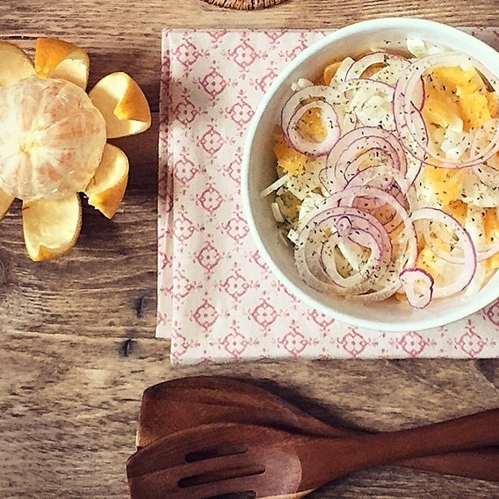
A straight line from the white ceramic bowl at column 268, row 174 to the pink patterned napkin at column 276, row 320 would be 10.1 cm long.
